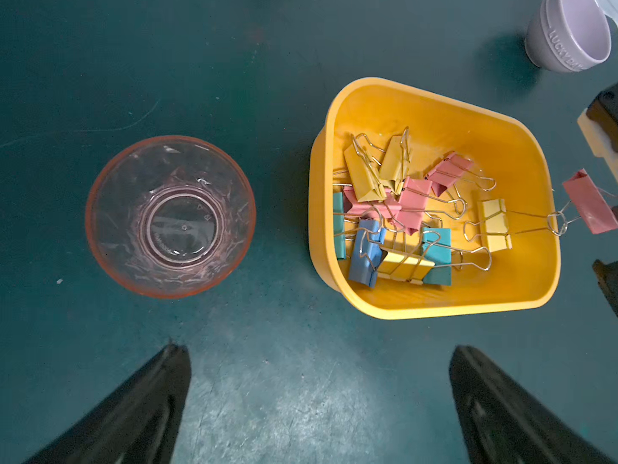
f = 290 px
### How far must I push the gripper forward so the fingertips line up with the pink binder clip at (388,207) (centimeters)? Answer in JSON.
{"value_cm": 15.9}

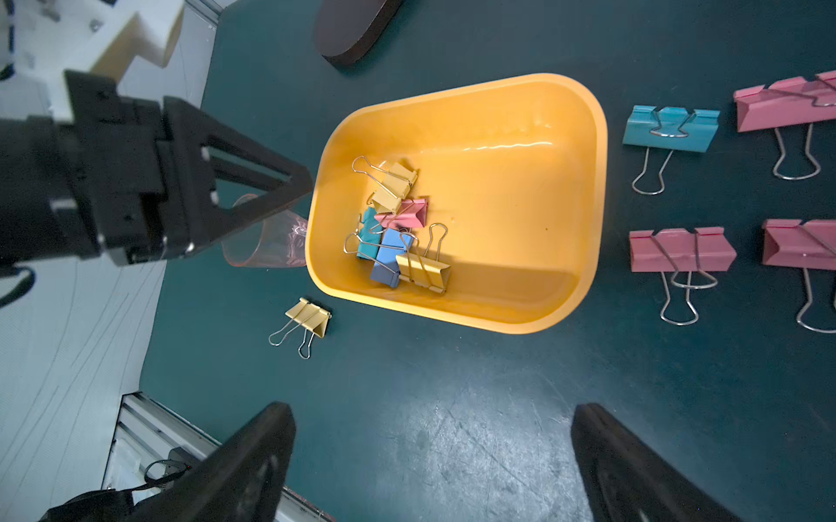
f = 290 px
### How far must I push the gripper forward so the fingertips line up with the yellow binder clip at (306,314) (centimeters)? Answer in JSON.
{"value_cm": 21.7}

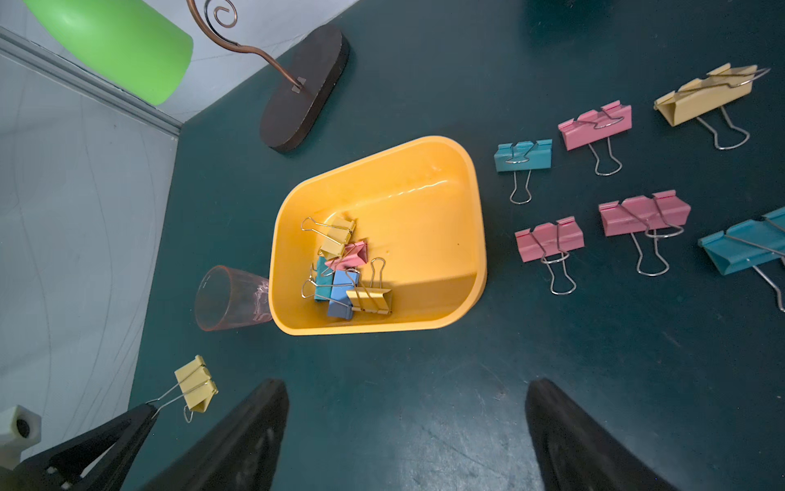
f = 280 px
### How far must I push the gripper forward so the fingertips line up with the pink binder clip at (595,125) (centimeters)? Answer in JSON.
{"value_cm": 20.4}

